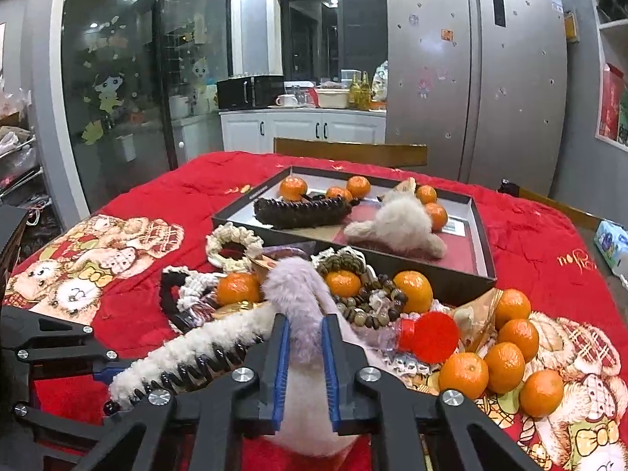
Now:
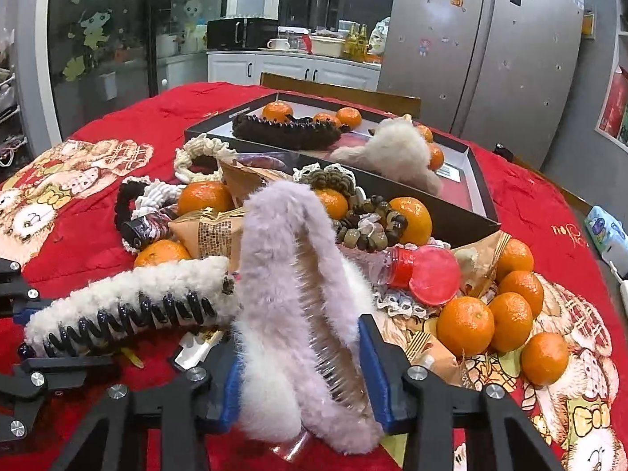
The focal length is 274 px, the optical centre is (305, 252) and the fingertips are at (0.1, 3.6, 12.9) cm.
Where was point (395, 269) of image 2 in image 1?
[400, 337]
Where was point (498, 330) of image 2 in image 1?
[493, 377]
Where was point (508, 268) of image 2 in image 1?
[507, 317]
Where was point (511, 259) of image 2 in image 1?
[509, 309]
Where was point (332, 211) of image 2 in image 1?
[346, 290]
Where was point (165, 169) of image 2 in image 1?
[198, 252]
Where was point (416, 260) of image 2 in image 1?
[418, 326]
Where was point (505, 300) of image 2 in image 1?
[498, 350]
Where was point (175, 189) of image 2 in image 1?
[211, 278]
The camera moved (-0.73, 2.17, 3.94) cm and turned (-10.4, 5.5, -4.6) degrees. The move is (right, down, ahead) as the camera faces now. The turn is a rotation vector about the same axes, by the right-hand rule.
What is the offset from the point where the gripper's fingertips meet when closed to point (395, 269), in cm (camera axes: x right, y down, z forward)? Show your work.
In image 1: (400, 337)
Lens distortion: too large to triangulate
Depth ≈ 14.9 cm
Right of the camera ≈ 5.1 cm
Down from the camera ≈ 1.0 cm
From the fingertips = (right, down, depth) - fingertips = (5.1, 1.0, 14.9) - (0.1, 3.6, 12.9) = (5.0, -2.6, 2.0) cm
If I closed now, would that point be between the fingertips? no
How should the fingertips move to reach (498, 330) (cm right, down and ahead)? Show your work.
In image 1: (493, 377)
Lens distortion: too large to triangulate
Depth ≈ 13.5 cm
Right of the camera ≈ 12.1 cm
Down from the camera ≈ 4.9 cm
From the fingertips = (right, down, depth) - fingertips = (12.1, 4.9, 13.5) - (0.1, 3.6, 12.9) = (12.0, 1.3, 0.6) cm
If I closed now, would that point be between the fingertips? no
